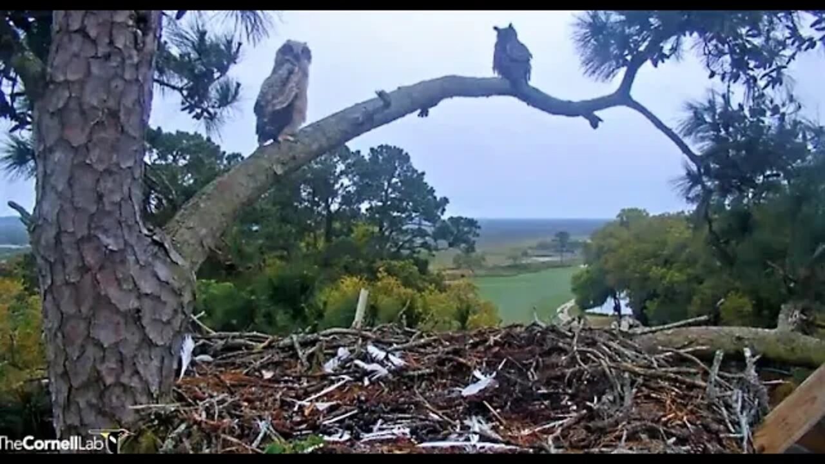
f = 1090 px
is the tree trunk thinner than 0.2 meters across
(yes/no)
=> No.
